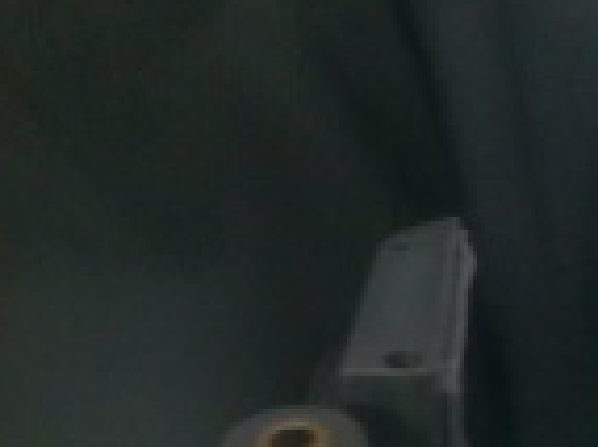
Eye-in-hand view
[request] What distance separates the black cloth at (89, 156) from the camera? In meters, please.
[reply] 0.178
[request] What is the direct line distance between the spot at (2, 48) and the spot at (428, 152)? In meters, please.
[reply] 0.082
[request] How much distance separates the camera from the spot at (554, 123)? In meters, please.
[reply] 0.163
